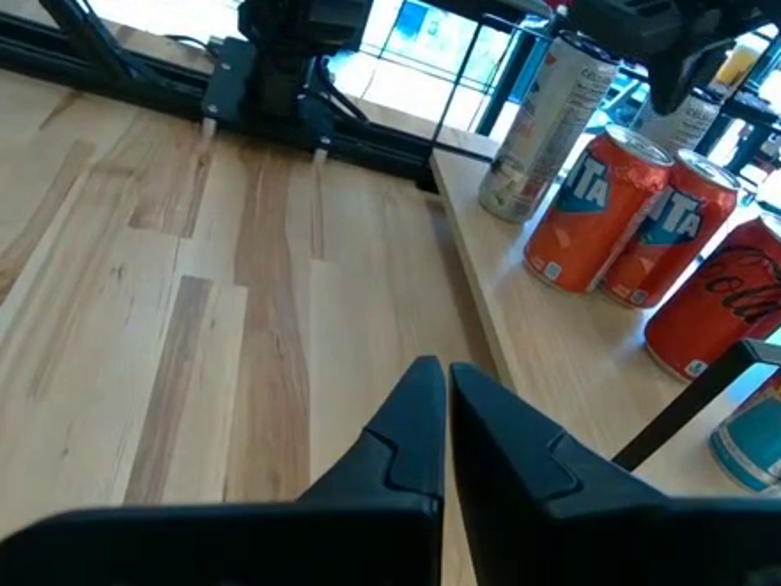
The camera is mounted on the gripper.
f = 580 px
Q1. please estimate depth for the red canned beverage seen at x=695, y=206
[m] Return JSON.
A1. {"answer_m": 0.417}

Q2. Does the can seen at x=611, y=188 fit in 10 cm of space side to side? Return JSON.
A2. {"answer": true}

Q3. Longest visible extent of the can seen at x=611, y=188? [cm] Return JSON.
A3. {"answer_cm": 12.4}

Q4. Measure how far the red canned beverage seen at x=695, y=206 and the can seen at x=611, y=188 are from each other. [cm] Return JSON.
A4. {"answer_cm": 6.7}

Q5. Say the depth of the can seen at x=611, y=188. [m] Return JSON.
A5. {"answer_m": 0.405}

